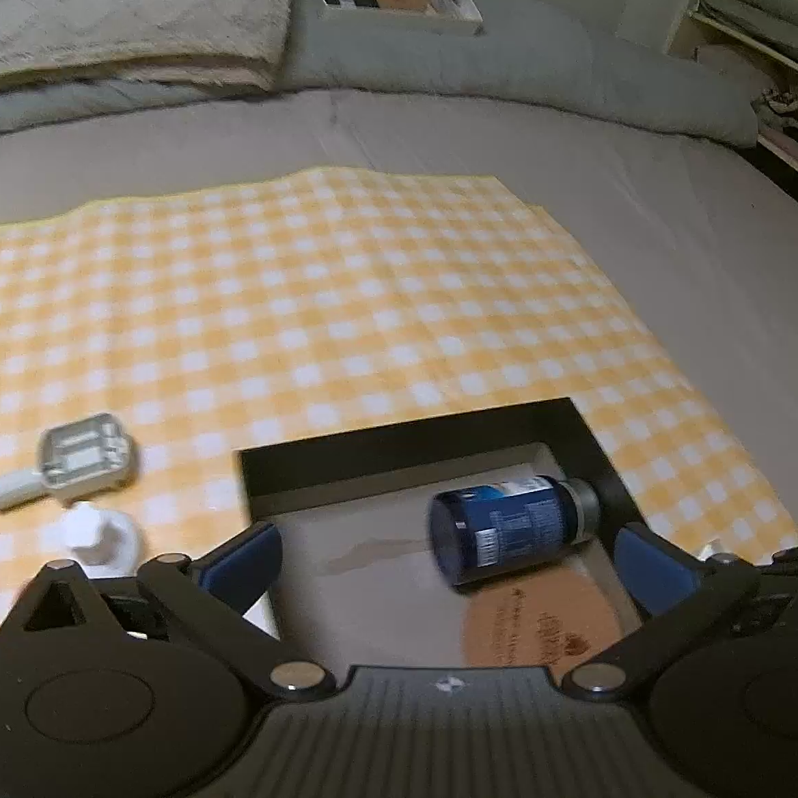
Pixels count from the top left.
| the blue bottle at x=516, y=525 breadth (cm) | 5 |
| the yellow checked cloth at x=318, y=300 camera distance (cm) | 44 |
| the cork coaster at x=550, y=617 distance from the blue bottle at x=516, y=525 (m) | 0.07 |
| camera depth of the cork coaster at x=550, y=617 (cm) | 29 |
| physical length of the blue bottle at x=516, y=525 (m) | 0.11 |
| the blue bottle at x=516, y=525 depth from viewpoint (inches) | 11 |
